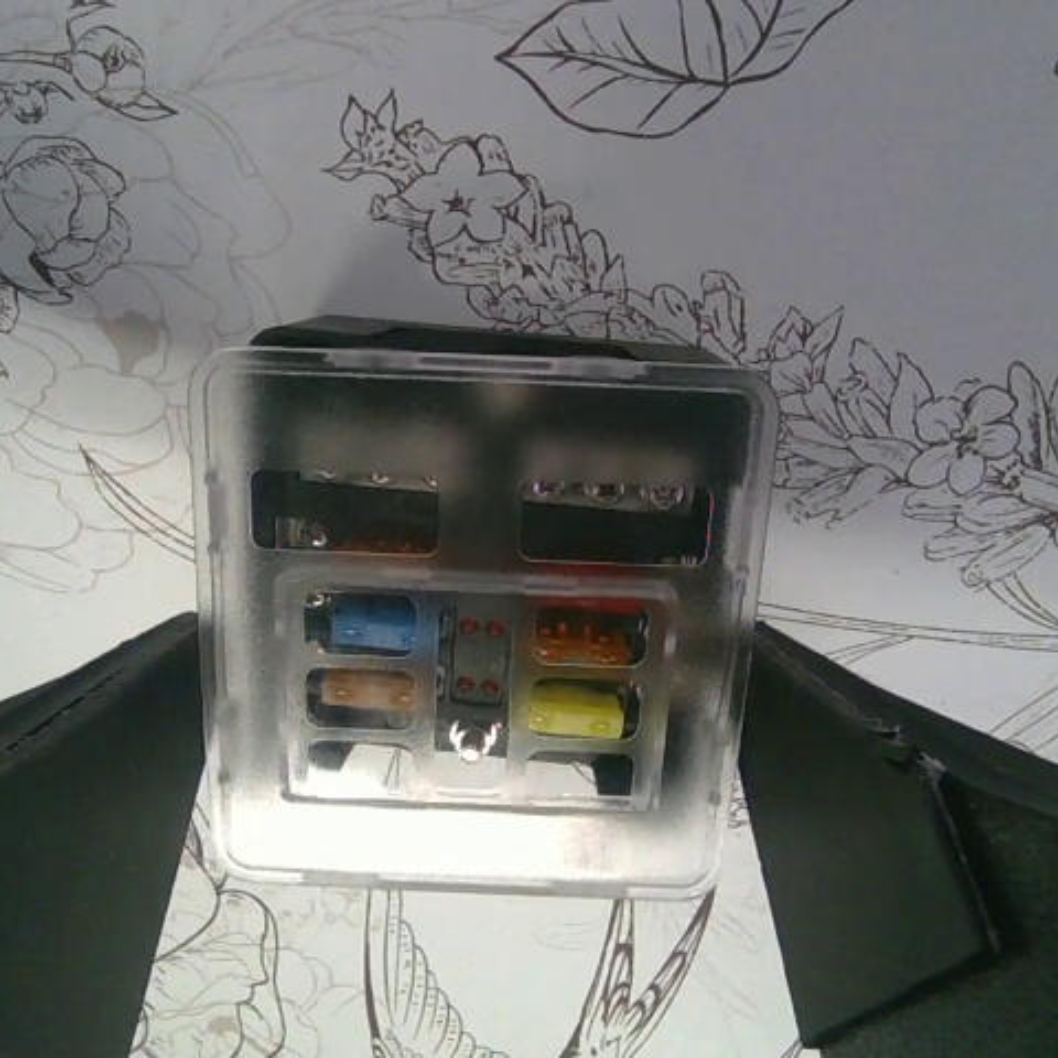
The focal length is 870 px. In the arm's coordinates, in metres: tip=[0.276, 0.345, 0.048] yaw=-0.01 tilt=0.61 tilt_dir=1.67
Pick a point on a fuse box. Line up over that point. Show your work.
Fuse box: at (479, 567)
Where the gripper would land: (450, 638)
Gap right in the image ≈ 0.006 m
Gap up in the image ≈ 0.018 m
Image right, in the arm's axes = (cos(yaw), sin(yaw)) = (cos(-0.01), sin(-0.01)) = (1.000, -0.010)
Image up, in the arm's axes = (-sin(yaw), cos(yaw)) = (0.010, 1.000)
Move = gap right * image right + gap up * image up = 0.006 * (1.000, -0.010) + 0.018 * (0.010, 1.000) = (0.006, 0.018) m
Goal = tip + move = (0.276, 0.345) + (0.006, 0.018) = (0.282, 0.363) m
Length of the move = sqrt(0.006^2 + 0.018^2) = 0.019 m
Lined up before the move (within 0.02 m)? 0.019 < 0.02, so yes
